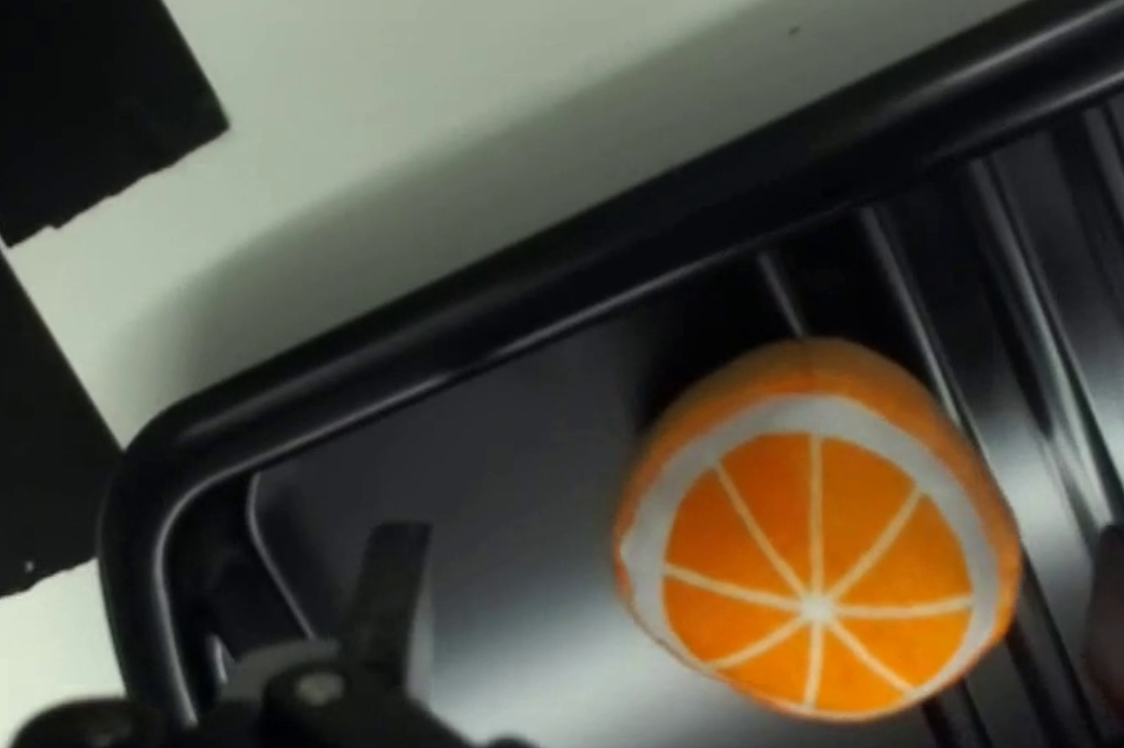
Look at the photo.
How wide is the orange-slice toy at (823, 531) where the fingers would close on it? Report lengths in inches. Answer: The orange-slice toy at (823, 531): about 2.2in.
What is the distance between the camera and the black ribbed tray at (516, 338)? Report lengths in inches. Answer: 7.1in, roughly.
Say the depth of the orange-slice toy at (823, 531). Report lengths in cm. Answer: Approximately 16.6cm.
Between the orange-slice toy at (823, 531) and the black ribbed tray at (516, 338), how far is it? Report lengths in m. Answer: roughly 0.052m
